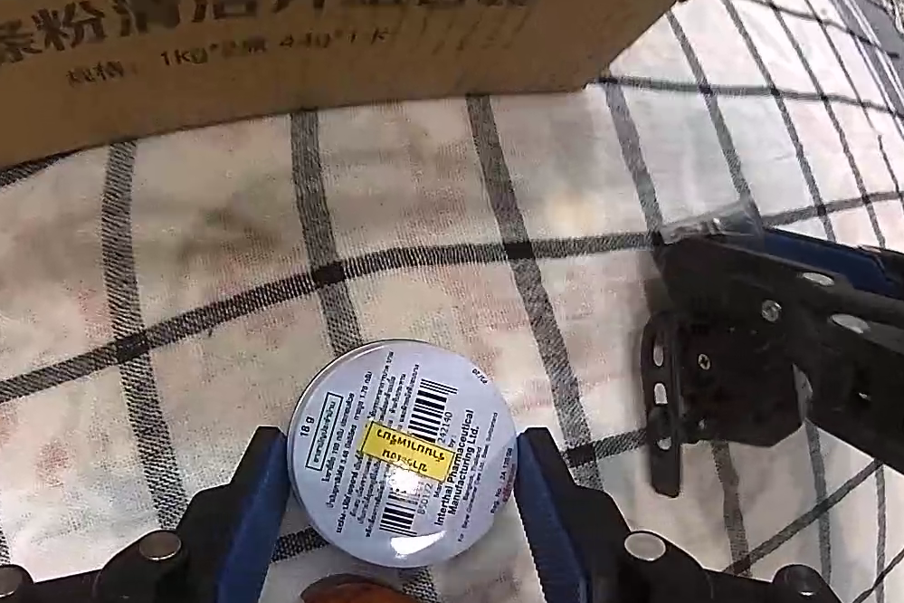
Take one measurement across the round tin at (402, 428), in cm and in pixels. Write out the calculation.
Physical span ≈ 4.8 cm
Edge pixels: (402, 339), (402, 568)
Span in the image = 568 − 339 = 229 px
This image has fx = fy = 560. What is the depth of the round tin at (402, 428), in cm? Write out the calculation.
Distance = focal length × physical span ÷ span in the image = 560 × 4.8 ÷ 229 = 11.7 cm
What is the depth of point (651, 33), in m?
0.186
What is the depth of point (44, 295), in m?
0.120
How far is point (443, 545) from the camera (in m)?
0.109
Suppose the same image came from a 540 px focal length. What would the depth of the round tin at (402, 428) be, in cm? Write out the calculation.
Distance = focal length × physical span ÷ span in the image = 540 × 4.8 ÷ 229 = 11.3 cm
